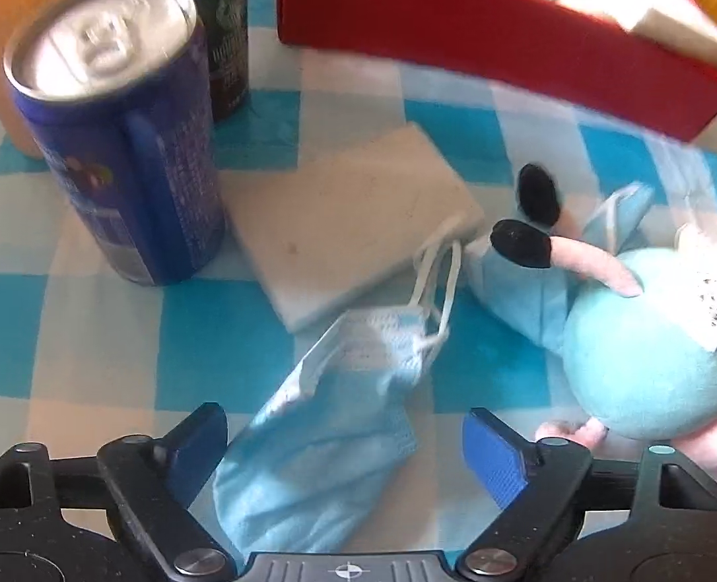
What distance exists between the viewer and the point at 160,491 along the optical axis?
0.251 ft

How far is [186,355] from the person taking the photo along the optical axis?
18.6 cm

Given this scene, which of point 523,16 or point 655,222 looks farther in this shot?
point 655,222

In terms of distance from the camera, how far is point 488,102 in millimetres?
265

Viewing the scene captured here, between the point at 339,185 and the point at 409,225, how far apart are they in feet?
0.11

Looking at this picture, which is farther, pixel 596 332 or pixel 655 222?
pixel 655 222

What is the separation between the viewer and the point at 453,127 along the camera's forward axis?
0.25 m

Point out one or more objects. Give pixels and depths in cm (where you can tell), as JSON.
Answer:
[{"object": "checked tablecloth", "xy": [20, 319], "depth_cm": 17.8}, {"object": "flat white sponge", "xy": [356, 227], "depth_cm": 19.3}, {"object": "dark can", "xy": [204, 29]}, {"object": "light blue face mask", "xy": [323, 438]}, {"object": "blue can", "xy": [119, 121], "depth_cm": 10.5}]

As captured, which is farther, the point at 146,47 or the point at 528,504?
the point at 146,47

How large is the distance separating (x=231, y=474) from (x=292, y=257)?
8.3 centimetres

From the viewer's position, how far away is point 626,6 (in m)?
0.20

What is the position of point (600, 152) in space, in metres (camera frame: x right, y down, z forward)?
(0.145, -0.084, 0.264)

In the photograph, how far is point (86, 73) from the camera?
0.10 meters

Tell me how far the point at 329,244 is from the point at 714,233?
0.25 m

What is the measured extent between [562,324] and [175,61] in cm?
16.3

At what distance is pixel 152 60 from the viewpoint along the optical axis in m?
0.10

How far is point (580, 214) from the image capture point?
0.797ft

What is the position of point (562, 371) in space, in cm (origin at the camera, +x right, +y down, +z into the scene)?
(9.2, 3.6, 20.7)
